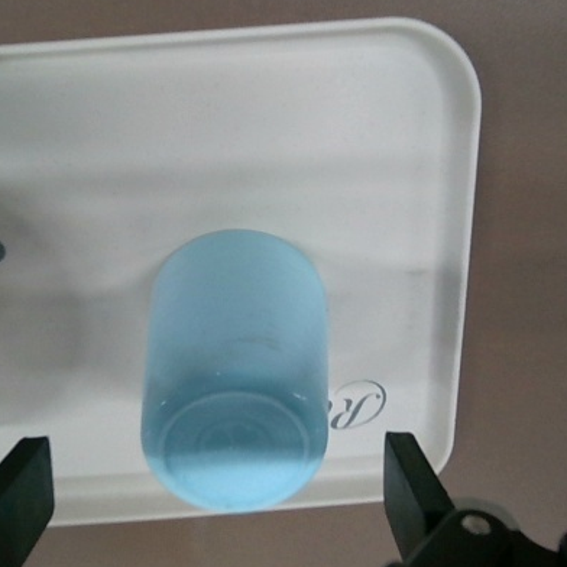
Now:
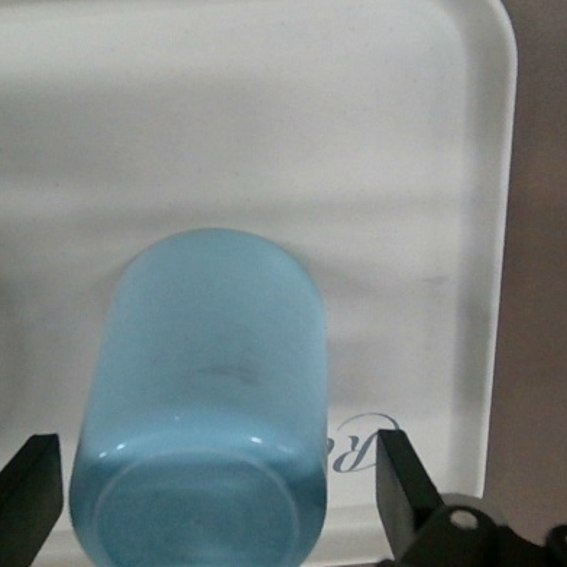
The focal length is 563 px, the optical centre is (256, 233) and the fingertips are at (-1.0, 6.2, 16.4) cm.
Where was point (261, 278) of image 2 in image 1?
[277, 270]
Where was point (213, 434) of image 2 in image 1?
[246, 385]
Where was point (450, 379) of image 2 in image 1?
[427, 352]
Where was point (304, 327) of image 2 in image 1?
[311, 308]
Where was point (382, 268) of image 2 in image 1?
[373, 260]
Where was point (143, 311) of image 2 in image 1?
[188, 295]
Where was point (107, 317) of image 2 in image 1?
[152, 299]
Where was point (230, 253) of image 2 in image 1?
[252, 250]
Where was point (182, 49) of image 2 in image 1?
[218, 91]
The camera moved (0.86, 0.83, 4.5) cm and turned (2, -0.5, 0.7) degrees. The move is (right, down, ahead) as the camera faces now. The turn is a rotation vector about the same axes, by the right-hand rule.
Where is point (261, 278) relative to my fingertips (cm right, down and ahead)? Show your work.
In image 1: (277, 270)
Lens distortion: small
With the camera's turn undone = (277, 270) rotated by (-2, 0.5, -0.7) degrees = (283, 290)
Parallax in x = 283 - 261 = 22 px
Pixels from centre = 283 - 256 = 27 px
Depth = (focal length · move right - pixels from centre · move ahead) / parallax = (563 · 0.86 - 27 · 4.5) / 22 = (484.18 - 121.5) / 22 = 362.68 / 22 = 16.5 cm
Right of the camera = (x - centre x) · depth / focal length = (261 - 256) · 16.5 / 563 = 0.1 cm
Down from the camera = (y - centre y) · depth / focal length = (278 - 233) · 16.5 / 563 = 1.3 cm
Offset = (right, down, depth) - fingertips = (0.1, 1.3, 16.5) - (-1.0, 6.2, 16.4) = (1.1, -4.9, 0.1) cm
Would the fingertips close on that exact spot? no
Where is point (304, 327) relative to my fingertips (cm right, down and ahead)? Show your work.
In image 1: (311, 308)
Lens distortion: small
With the camera's turn undone = (311, 308) rotated by (-2, 0.5, -0.7) degrees = (317, 327)
Parallax in x = 317 - 304 = 13 px
Pixels from centre = 317 - 256 = 61 px
Depth = (focal length · move right - pixels from centre · move ahead) / parallax = (563 · 0.86 - 61 · 4.5) / 13 = (484.18 - 274.5) / 13 = 209.68 / 13 = 16.1 cm
Right of the camera = (x - centre x) · depth / focal length = (304 - 256) · 16.1 / 563 = 1.4 cm
Down from the camera = (y - centre y) · depth / focal length = (327 - 233) · 16.1 / 563 = 2.7 cm
Offset = (right, down, depth) - fingertips = (1.4, 2.7, 16.1) - (-1.0, 6.2, 16.4) = (2.4, -3.5, -0.3) cm
Would the fingertips close on that exact spot? no
